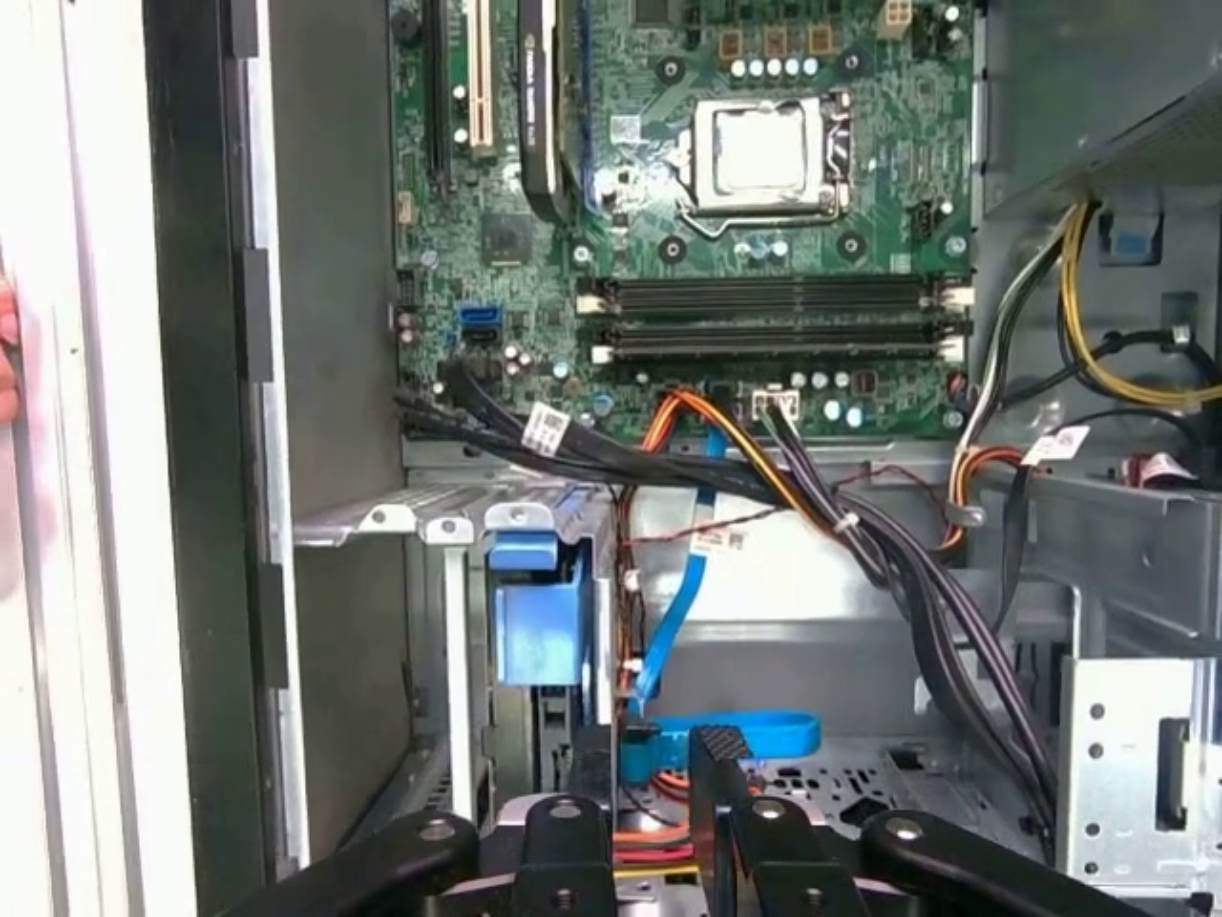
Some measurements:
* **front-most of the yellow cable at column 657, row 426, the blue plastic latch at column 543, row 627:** The blue plastic latch.
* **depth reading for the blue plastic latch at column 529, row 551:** 7 inches.
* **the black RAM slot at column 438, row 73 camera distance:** 12 inches.
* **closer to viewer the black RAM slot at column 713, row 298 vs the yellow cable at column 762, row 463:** The yellow cable.
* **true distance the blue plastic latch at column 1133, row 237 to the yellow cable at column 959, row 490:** 5 inches.
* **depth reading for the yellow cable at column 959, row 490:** 12 inches.
